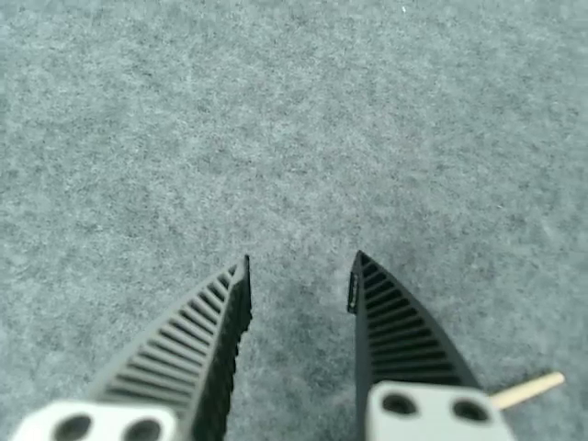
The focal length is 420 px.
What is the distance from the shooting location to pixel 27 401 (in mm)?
144

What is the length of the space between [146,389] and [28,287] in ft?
0.337

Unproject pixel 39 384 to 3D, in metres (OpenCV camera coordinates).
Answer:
(-0.086, 0.059, 0.147)

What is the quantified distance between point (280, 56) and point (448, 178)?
0.099m

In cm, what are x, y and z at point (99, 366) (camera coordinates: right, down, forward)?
(-6.6, 5.4, 15.0)

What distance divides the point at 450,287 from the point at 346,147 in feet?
0.246

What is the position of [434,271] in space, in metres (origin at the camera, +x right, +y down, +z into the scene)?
(0.063, 0.023, 0.176)

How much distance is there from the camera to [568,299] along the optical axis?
0.179m

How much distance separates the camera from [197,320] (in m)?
0.102

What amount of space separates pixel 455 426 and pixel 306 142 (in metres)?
0.139

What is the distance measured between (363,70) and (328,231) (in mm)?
86

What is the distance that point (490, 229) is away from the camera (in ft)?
0.611

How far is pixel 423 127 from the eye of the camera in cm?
19.9

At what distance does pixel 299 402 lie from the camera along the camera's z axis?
5.99 inches

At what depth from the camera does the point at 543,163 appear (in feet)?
0.659

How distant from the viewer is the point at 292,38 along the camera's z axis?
0.682 feet

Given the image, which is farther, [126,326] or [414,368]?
[126,326]

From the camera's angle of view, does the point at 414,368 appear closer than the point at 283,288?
Yes

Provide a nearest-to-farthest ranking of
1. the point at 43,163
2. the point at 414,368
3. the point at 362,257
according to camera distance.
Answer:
the point at 414,368 < the point at 362,257 < the point at 43,163

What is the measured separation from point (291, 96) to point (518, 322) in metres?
0.139

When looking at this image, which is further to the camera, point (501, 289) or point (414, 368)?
point (501, 289)

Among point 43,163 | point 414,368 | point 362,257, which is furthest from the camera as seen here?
point 43,163

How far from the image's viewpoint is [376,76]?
0.675ft
